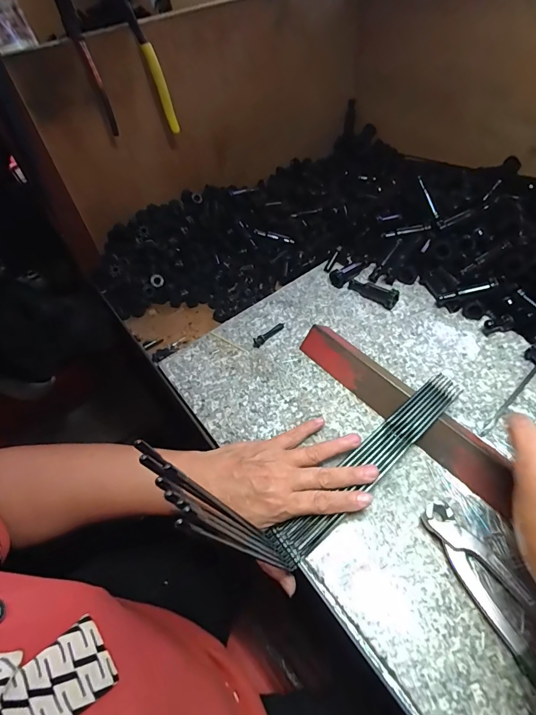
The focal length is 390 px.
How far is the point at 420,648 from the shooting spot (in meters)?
0.30

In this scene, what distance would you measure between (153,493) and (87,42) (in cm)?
51.0

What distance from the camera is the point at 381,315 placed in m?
0.50

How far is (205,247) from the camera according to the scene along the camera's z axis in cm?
59.3

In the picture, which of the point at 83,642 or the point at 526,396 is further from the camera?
the point at 526,396

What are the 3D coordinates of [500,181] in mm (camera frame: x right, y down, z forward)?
(329, -251, 534)

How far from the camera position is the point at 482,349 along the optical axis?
1.500 ft

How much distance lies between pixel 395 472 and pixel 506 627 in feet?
0.43

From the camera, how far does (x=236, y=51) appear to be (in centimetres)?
52.2

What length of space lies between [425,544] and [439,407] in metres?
0.12

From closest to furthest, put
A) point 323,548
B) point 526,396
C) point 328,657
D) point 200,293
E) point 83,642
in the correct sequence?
point 83,642 → point 323,548 → point 526,396 → point 328,657 → point 200,293

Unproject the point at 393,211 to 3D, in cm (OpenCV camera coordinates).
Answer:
(18.1, -21.4, 55.0)

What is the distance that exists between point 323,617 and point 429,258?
46.4cm

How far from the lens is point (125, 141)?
0.53 meters

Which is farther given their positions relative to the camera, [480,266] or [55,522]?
[480,266]

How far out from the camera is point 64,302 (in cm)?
59.0

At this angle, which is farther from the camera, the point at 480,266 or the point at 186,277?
the point at 186,277

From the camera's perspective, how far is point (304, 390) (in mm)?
439

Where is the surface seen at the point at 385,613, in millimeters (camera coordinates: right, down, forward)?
(90, 195, 311)

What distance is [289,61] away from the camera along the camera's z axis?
1.952ft

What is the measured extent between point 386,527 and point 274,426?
14.0 centimetres

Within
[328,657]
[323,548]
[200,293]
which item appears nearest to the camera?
[323,548]

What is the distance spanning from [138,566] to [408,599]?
0.34 m
